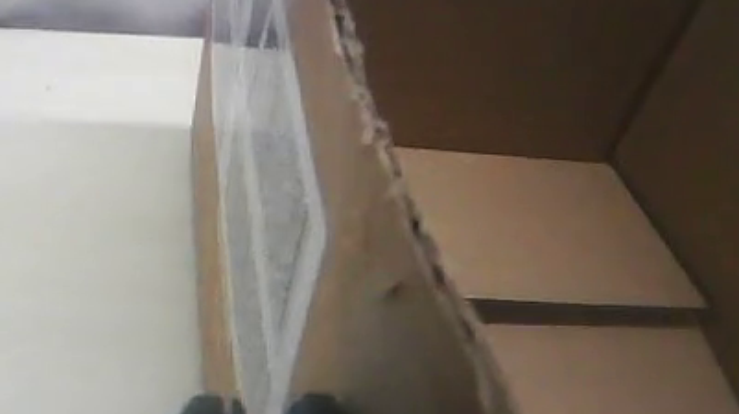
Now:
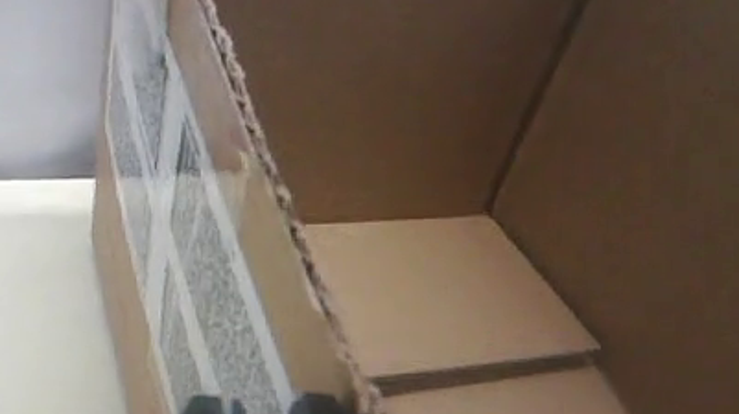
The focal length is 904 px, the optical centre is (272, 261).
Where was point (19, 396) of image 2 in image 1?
[173, 211]
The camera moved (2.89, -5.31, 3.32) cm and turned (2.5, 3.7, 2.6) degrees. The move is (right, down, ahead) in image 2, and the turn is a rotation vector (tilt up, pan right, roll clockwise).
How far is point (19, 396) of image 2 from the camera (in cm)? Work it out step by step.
Match in image 1: (173, 211)
Lens distortion: small
Corrected for the turn = (173, 211) rotated by (-2.5, -3.7, -2.6) degrees = (112, 256)
Parallax in y = 256 - 396 = -140 px
Pixels from centre = 256 - 261 = -5 px
Depth = (focal length * move down - pixels from centre * move ahead) / parallax = (904 * (-5.31) - (-5) * 3.32) / (-140) = (-4800.24 - (-16.6)) / (-140) = -4783.64 / (-140) = 34.2 cm
